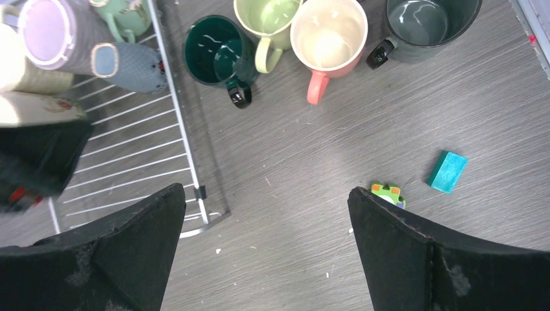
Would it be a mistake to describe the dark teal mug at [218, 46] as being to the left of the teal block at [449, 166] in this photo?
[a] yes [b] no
b
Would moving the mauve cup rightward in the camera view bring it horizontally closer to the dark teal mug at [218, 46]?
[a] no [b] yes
b
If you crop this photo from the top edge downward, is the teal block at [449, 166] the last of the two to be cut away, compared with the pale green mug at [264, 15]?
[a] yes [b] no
a
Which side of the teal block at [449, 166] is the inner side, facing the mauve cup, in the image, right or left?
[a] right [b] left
b
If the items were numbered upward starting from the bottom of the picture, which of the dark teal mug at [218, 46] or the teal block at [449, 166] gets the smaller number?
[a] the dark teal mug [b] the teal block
b
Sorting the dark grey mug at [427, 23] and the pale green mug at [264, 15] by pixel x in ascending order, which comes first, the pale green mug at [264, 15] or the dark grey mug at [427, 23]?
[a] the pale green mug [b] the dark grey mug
a
